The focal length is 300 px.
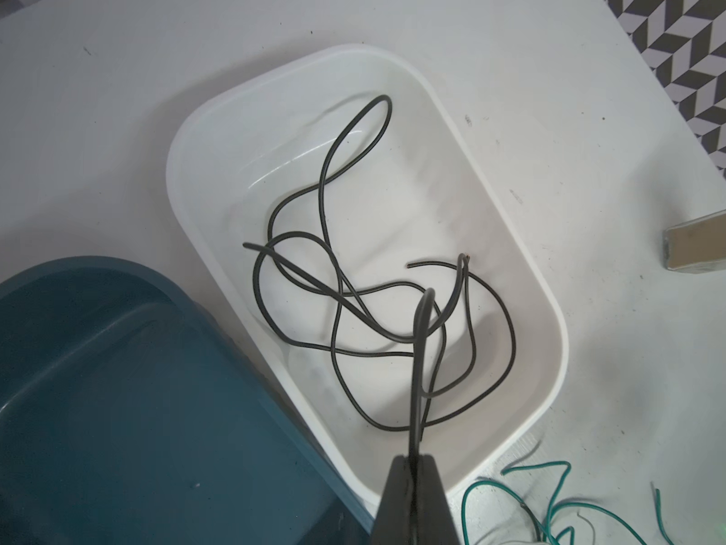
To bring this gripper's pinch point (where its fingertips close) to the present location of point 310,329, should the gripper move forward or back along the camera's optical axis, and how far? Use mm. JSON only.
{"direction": "forward", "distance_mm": 132}

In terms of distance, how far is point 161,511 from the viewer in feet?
0.626

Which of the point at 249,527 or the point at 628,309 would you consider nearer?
the point at 249,527

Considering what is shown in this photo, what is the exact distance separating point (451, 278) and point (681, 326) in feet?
0.840

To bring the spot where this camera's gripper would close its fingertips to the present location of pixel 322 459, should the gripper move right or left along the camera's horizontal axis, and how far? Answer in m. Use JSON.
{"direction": "left", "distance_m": 0.033}

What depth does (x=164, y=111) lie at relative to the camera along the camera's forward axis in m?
0.243

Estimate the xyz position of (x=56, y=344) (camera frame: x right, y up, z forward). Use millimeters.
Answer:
(-171, -40, 198)

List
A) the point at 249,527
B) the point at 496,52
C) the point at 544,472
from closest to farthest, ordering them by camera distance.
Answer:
the point at 249,527, the point at 544,472, the point at 496,52

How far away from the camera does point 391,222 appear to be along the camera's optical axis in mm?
243

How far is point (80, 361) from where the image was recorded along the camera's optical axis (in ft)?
0.660

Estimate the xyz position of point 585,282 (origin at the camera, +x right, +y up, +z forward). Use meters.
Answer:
(0.211, -0.008, 0.261)

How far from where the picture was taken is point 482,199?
21.5 cm

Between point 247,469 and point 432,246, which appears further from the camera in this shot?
point 432,246

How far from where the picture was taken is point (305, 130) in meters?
0.231

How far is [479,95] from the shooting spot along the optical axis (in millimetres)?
285

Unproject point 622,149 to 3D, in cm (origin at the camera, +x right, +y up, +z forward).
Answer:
(27.8, 12.5, 30.0)

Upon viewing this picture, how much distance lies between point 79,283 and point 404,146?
214 millimetres

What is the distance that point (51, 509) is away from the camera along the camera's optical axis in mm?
183

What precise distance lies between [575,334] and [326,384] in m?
0.222

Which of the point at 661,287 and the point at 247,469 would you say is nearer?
the point at 247,469

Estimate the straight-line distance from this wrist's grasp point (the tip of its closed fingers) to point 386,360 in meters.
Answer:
0.136

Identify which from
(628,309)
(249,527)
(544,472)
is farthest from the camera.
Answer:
(628,309)

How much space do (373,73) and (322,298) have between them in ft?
0.492

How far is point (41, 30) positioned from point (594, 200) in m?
0.444

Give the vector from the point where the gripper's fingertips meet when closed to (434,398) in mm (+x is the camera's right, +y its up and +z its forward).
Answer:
(44, -35, 139)

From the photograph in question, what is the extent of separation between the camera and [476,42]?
0.979 ft

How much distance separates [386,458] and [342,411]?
0.044 metres
